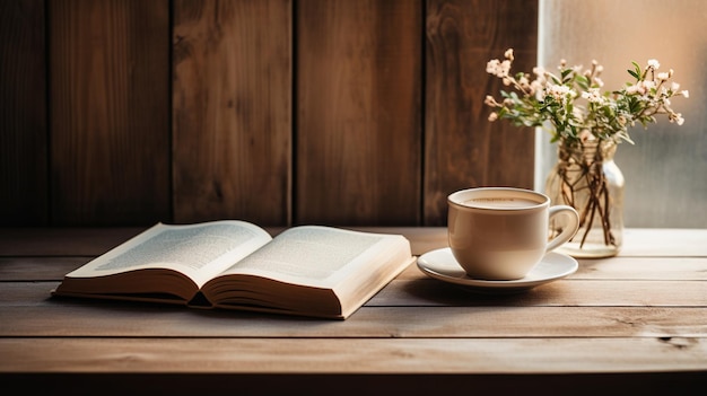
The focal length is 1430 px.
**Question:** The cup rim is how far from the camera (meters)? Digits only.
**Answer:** 1.35

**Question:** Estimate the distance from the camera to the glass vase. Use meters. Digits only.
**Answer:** 1.45

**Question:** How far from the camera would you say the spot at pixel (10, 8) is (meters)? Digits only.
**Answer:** 1.54

